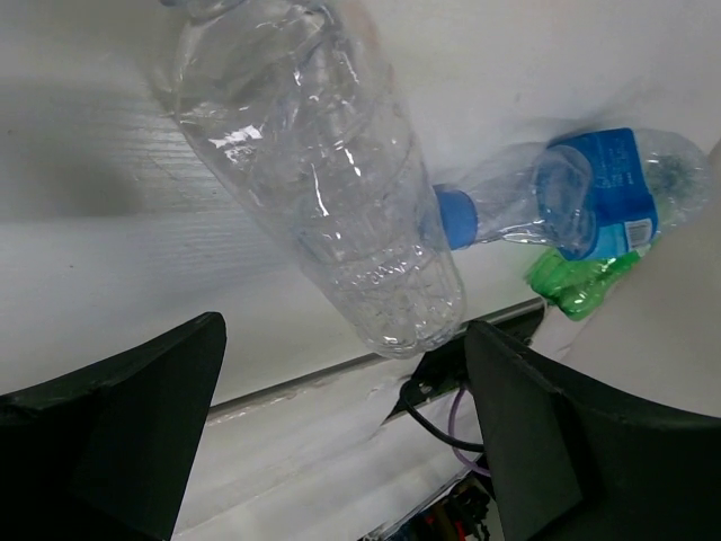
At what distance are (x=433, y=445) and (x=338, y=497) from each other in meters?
0.164

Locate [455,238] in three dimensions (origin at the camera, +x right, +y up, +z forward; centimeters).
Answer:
(5.1, 1.9, 23.7)

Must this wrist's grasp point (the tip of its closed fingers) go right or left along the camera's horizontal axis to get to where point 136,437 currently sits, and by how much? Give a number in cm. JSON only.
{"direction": "left", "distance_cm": 4.1}

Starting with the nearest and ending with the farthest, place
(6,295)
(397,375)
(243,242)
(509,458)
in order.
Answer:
1. (509,458)
2. (6,295)
3. (243,242)
4. (397,375)

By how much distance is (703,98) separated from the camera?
0.401 meters

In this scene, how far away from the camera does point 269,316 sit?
0.779 ft

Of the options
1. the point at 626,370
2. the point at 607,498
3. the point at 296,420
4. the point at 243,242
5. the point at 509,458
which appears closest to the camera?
the point at 607,498

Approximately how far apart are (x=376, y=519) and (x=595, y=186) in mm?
637

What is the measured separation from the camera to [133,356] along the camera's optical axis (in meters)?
0.100

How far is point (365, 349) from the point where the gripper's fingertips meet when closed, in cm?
18.1

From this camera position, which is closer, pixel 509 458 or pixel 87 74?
pixel 509 458

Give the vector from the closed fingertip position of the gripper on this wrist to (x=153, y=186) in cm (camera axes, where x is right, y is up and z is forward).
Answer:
(-6.7, 4.8, 0.6)

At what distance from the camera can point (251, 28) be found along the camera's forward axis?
0.463ft

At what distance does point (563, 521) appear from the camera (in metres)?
0.077

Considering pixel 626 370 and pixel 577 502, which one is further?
pixel 626 370

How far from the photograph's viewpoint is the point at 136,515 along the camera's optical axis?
9.2 cm

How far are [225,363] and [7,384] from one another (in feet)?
0.315

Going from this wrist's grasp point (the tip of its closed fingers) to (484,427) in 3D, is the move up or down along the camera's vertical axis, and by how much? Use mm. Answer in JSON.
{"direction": "down", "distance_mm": 26}

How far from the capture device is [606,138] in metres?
0.295

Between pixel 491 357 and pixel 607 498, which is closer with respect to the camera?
pixel 607 498

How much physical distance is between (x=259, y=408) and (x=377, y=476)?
331 millimetres

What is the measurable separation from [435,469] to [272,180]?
2.207 ft

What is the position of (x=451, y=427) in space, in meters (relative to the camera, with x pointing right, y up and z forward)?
(0.120, -0.203, 0.584)

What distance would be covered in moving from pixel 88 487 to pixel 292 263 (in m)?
0.153

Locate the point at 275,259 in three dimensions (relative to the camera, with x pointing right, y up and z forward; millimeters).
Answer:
(-41, 7, 213)

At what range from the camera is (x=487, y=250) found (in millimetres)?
338

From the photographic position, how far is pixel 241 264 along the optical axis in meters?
0.203
